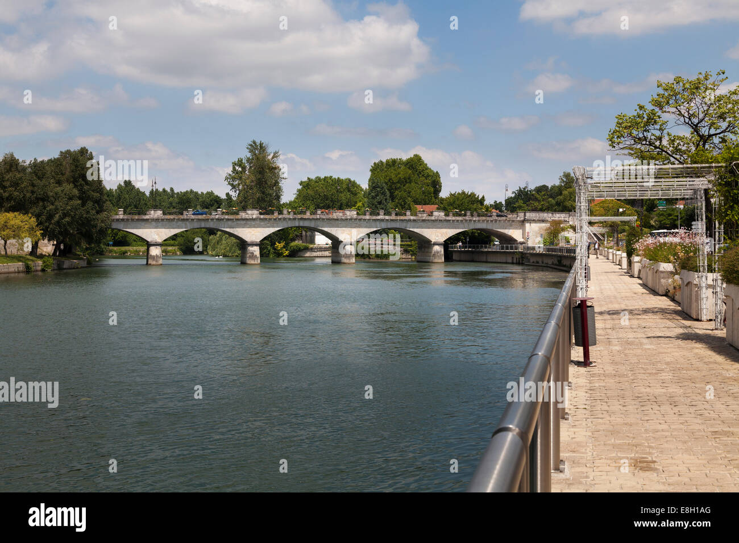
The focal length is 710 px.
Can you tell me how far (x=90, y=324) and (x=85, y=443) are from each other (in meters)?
18.3

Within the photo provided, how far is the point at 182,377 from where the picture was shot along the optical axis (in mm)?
19672

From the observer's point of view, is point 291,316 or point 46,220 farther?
point 46,220

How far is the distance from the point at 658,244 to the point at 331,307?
1766 centimetres

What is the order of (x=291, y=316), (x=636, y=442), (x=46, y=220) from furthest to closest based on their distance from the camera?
(x=46, y=220) > (x=291, y=316) > (x=636, y=442)

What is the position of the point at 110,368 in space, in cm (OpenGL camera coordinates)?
(-769, -288, -2109)

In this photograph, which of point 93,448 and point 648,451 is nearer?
point 648,451

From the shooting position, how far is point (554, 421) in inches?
268

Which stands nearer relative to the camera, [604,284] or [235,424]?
[235,424]

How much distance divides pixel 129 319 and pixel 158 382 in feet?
48.6

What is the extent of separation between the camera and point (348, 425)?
14.7 meters

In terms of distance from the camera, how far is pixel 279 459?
41.6ft

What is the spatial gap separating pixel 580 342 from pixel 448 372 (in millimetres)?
5816

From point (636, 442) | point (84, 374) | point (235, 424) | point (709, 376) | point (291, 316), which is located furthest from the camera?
point (291, 316)

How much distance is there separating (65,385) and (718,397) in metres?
15.6

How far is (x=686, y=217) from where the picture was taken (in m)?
79.2

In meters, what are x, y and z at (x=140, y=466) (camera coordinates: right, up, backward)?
(-3.99, -3.41, -12.39)

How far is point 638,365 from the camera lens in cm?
1378

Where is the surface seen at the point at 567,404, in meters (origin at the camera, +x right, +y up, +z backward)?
(2.94, -1.98, -10.54)

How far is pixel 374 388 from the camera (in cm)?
1812

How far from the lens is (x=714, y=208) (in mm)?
19609

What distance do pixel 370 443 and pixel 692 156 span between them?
537 inches

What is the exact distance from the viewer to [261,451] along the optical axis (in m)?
13.1
